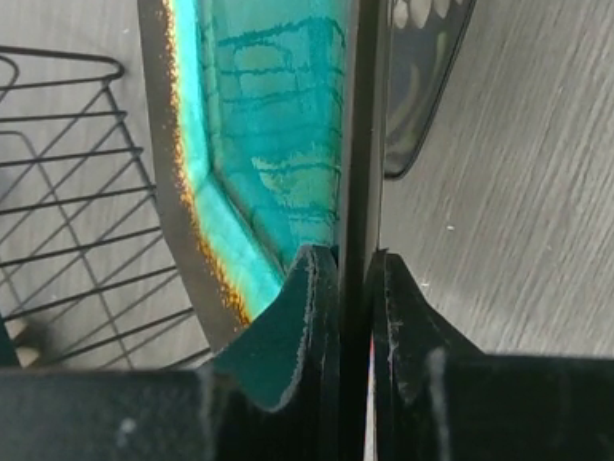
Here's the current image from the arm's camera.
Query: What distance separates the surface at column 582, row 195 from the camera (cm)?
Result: 26.2 cm
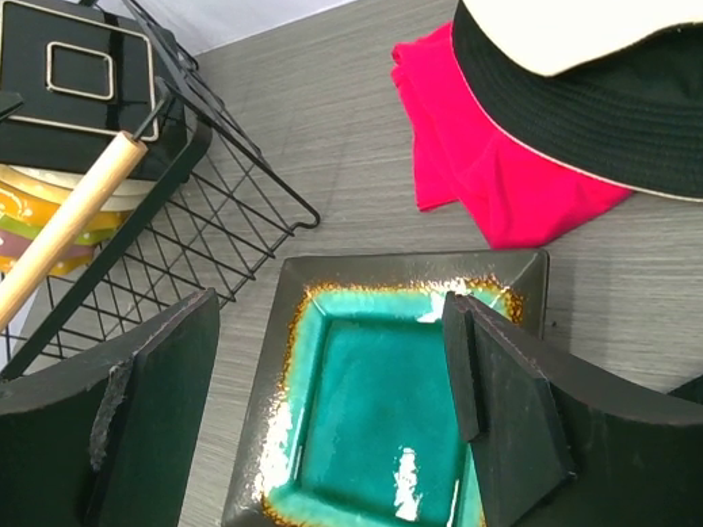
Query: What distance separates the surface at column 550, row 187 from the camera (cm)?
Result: 33.7 cm
